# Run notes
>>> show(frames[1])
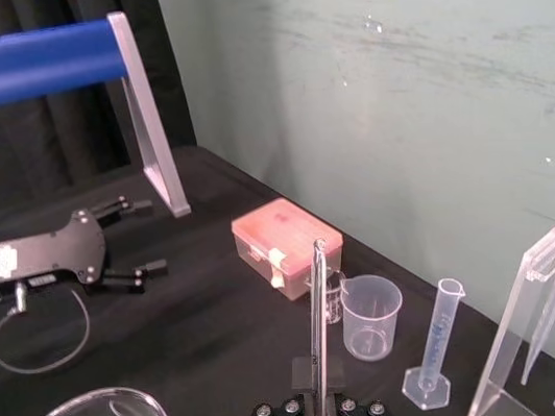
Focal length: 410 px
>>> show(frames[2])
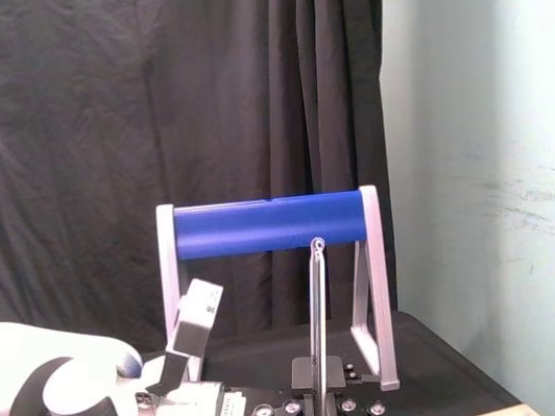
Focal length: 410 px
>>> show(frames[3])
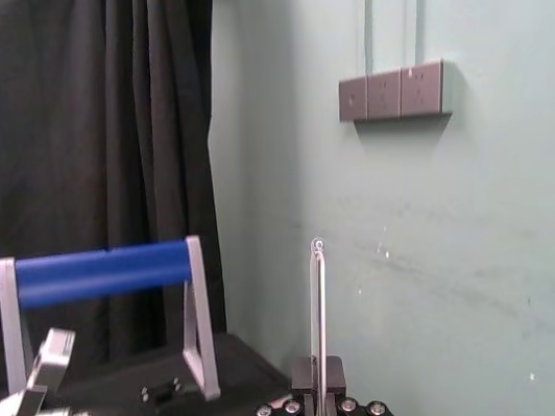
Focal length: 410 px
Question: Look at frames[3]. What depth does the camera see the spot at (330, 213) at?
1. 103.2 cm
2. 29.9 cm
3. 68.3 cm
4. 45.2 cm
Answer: 1

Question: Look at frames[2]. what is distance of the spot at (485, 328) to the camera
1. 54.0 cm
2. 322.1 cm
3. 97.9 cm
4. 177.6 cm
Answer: 3

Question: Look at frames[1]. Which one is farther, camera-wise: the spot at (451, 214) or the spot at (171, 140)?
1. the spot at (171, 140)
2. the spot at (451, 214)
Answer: 1

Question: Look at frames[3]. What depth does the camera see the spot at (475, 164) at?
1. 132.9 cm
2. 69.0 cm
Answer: 2

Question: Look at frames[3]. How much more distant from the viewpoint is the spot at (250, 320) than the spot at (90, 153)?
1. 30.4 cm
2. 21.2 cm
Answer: 1

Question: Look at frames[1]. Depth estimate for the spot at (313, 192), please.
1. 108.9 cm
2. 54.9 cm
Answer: 1

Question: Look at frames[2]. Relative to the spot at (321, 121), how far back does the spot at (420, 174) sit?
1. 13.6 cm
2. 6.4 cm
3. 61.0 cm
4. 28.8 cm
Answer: 4

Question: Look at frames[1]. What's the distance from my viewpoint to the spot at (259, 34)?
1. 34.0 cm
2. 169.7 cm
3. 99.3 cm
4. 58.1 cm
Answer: 3

